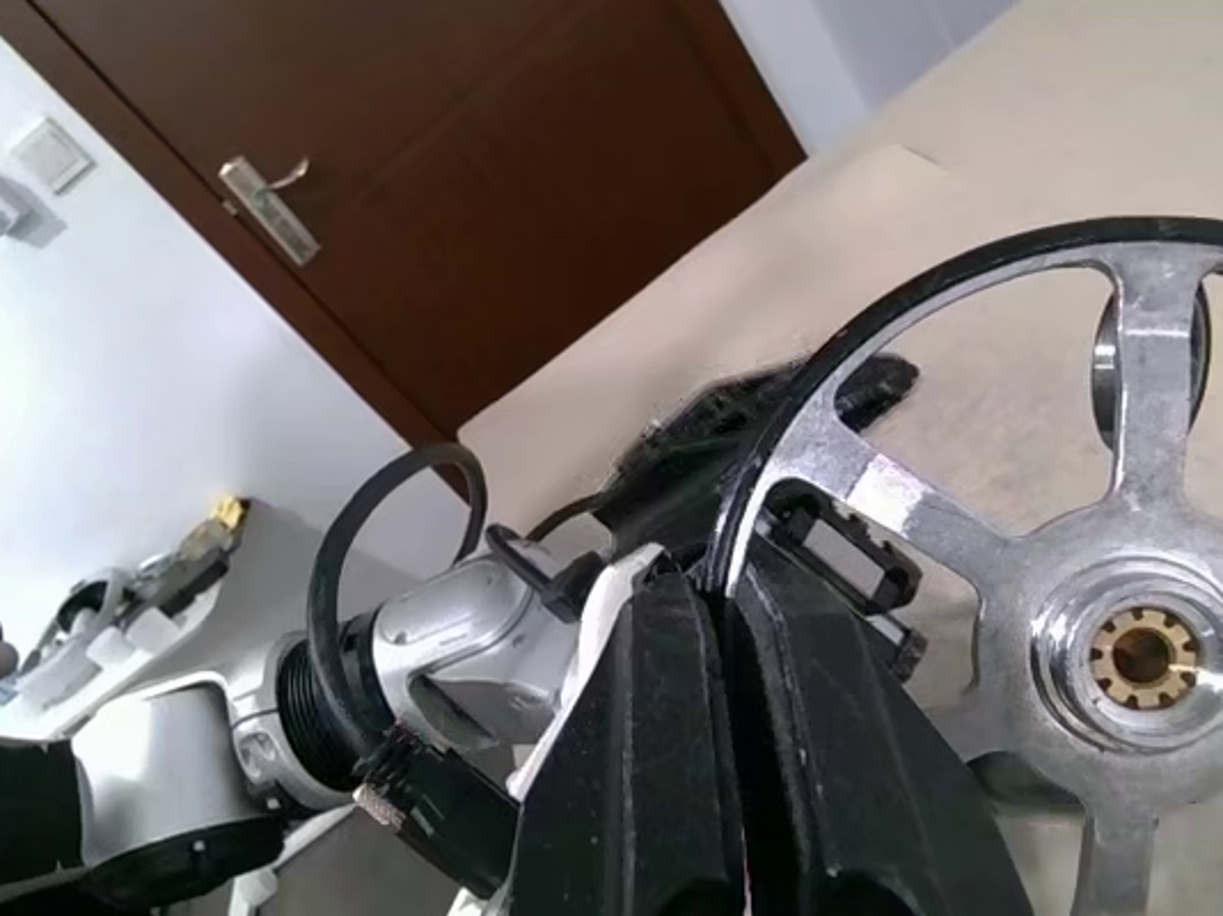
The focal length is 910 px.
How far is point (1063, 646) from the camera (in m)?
0.096
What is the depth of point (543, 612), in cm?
26.2
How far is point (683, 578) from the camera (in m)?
0.089
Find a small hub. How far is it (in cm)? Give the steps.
Pixel: (1146, 649)
Opposite edges: (1091, 659), (1198, 659)
Size in the image = 1198 - 1091 = 107 px
Physical size: about 1.1 cm
Depth = focal length * physical size / size in the image = 910 * 1.1 / 107 = 9.4 cm
